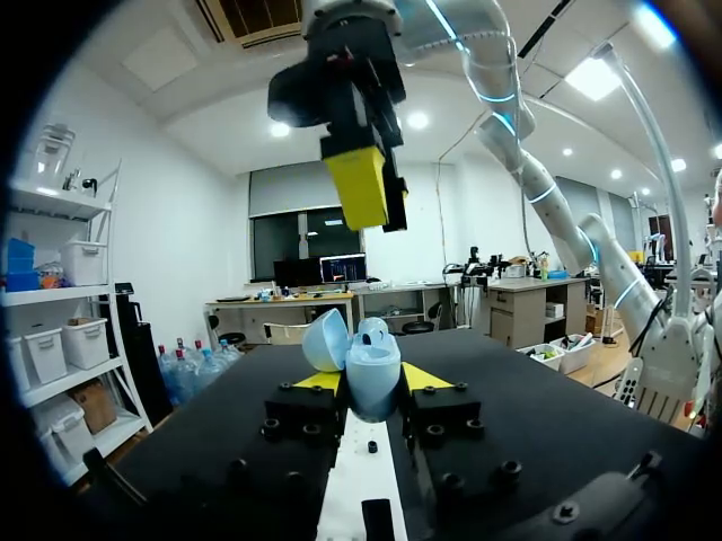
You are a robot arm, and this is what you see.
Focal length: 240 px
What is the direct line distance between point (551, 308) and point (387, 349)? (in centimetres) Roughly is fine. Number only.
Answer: 228
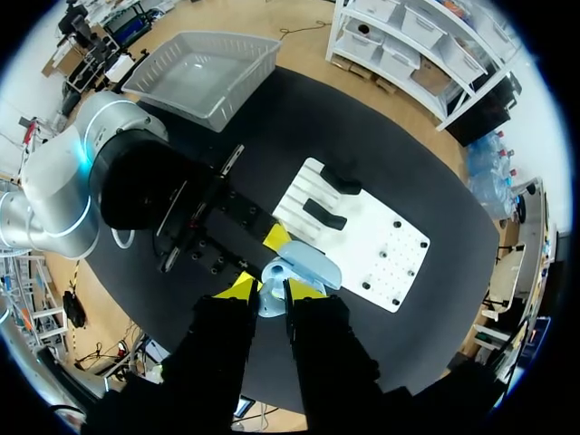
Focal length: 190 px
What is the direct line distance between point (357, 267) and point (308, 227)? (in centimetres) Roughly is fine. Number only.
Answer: 11
